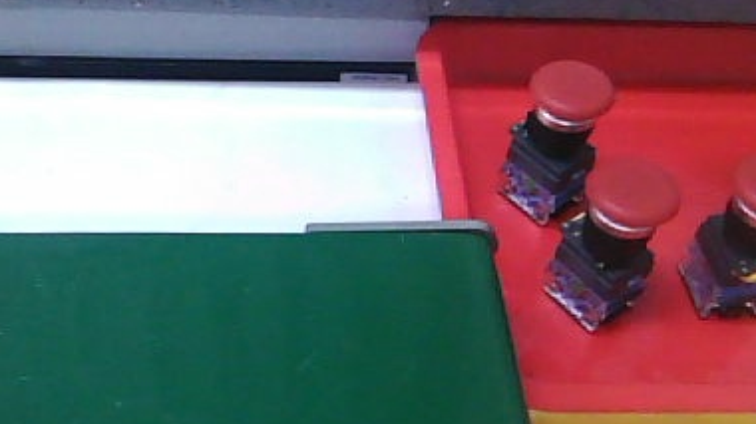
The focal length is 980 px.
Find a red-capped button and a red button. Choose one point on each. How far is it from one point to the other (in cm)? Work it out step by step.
Red-capped button: pixel (569, 90), depth ≈ 44.4 cm
Red button: pixel (631, 192), depth ≈ 40.4 cm
Offset across the image ≈ 5.1 cm
Depth offset = 44.4 − 40.4 = 4.0 cm
Straight-line distance = √(offset across the image² + depth offset²) = √(5.1² + 4.0²) = 6.5 cm
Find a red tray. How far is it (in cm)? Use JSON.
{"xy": [707, 92], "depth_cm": 55.4}
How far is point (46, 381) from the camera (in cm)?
35.2
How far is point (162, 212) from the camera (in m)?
0.497
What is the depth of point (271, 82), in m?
0.562
